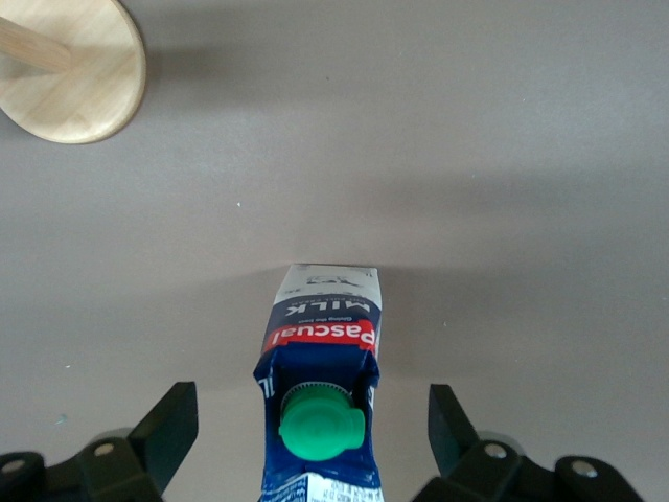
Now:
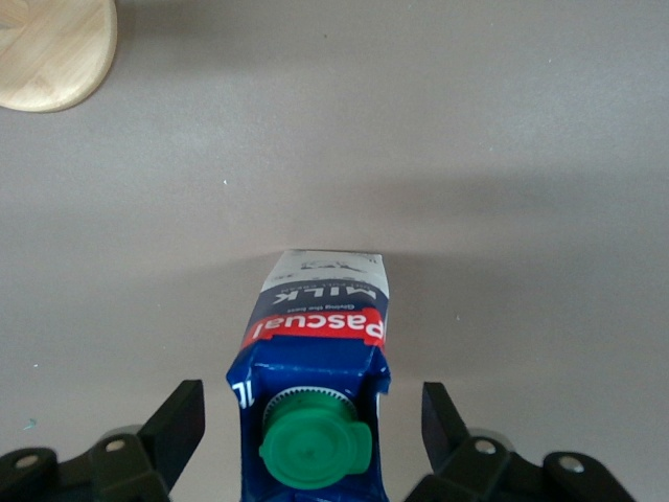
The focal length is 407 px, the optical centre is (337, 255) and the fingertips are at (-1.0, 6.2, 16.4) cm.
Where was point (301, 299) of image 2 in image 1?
[309, 312]
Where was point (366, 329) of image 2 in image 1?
[361, 337]
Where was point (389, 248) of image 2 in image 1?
[384, 261]
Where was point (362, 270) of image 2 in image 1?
[359, 284]
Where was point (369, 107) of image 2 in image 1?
[367, 137]
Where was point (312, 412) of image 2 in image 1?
[319, 401]
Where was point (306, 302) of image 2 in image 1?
[313, 315]
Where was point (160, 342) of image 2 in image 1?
[180, 346]
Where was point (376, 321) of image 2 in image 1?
[369, 330]
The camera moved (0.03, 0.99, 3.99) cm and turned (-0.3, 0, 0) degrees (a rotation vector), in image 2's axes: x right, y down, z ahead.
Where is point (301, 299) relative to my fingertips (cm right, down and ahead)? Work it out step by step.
In image 1: (309, 312)
Lens distortion: small
With the camera's turn undone = (309, 312) rotated by (0.3, 0, 0) degrees = (309, 310)
Parallax in y = 310 - 299 = 11 px
Pixels from centre = 310 - 255 = 55 px
Depth = (focal length * move down - pixels from centre * move ahead) / parallax = (407 * 0.99 - 55 * 3.99) / 11 = (402.93 - 219.45) / 11 = 183.48 / 11 = 16.7 cm
Right of the camera = (x - centre x) * depth / focal length = (301 - 337) * 16.7 / 407 = -1.5 cm
Down from the camera = (y - centre y) * depth / focal length = (299 - 255) * 16.7 / 407 = 1.8 cm
From the fingertips = (right, down, depth) - fingertips = (-1.5, 1.8, 16.7) - (-1.0, 6.2, 16.4) = (-0.5, -4.4, 0.3) cm
Is that point where the fingertips would close? no
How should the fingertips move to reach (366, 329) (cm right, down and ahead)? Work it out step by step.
In image 1: (361, 337)
Lens distortion: small
With the camera's turn undone = (361, 337) rotated by (0.3, 0, 0) degrees = (361, 335)
Parallax in y = 335 - 329 = 6 px, too small to triangulate
Depth ≈ 14.6 cm
Right of the camera = (x - centre x) * depth / focal length = (366 - 337) * 14.6 / 407 = 1.0 cm
Down from the camera = (y - centre y) * depth / focal length = (329 - 255) * 14.6 / 407 = 2.7 cm
From the fingertips = (right, down, depth) - fingertips = (1.0, 2.7, 14.6) - (-1.0, 6.2, 16.4) = (2.0, -3.5, -1.8) cm
Is that point where the fingertips would close? no
